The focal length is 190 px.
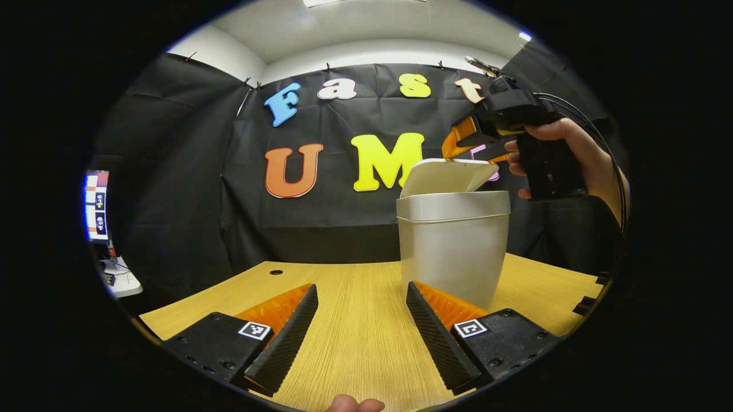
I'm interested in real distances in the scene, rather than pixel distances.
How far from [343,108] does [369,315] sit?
0.965 metres

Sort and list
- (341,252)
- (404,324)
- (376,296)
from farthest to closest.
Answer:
(341,252), (376,296), (404,324)

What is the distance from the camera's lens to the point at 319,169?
767 mm

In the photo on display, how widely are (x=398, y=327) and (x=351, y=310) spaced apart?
11.4 cm

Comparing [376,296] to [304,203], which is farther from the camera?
[304,203]

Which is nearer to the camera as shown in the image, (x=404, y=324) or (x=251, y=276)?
(x=404, y=324)

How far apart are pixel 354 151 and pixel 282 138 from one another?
38.8cm

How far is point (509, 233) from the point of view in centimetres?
68.7

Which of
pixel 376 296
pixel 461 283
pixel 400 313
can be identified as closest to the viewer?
pixel 461 283

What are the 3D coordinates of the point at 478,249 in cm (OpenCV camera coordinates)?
(16.7, 6.5, 22.4)

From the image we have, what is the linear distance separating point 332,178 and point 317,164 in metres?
0.107

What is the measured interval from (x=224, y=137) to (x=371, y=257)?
3.338 ft

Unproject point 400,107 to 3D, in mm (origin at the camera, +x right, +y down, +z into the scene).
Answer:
(185, -603, 792)

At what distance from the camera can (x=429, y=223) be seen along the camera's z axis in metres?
0.230

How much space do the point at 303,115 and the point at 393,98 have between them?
489 mm

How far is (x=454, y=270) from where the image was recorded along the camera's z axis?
22.9 cm

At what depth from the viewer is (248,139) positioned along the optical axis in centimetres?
75.3

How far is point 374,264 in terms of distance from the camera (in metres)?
0.647

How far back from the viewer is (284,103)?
0.787 m

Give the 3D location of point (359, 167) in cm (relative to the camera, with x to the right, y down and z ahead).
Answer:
(-2.1, -20.9, 76.7)

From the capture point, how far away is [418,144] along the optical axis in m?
0.772

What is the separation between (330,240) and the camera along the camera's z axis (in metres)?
0.736

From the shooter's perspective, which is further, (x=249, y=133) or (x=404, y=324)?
(x=249, y=133)
